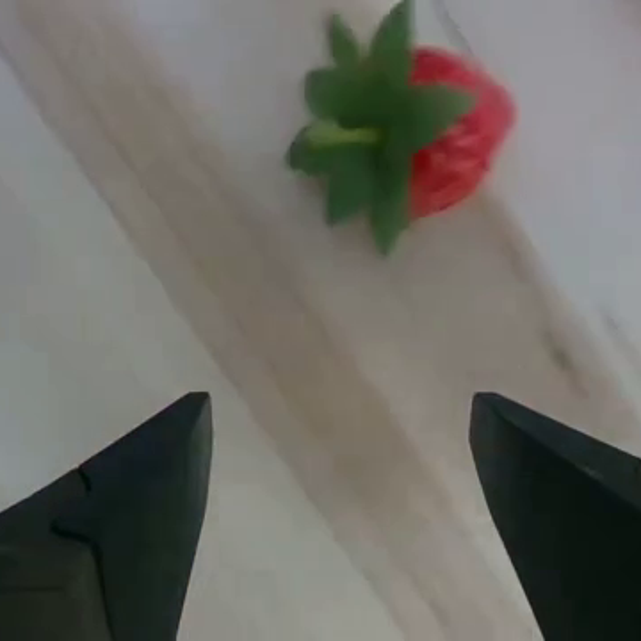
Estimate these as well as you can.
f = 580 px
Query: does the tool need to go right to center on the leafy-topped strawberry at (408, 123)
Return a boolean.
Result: True
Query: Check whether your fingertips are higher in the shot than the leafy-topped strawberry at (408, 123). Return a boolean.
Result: False.
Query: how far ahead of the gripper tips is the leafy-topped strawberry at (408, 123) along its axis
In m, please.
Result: 0.025m.
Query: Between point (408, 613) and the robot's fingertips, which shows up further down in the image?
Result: Point (408, 613).
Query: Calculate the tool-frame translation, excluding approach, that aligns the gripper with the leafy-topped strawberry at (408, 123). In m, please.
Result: Right by 0.010m / up by 0.051m.
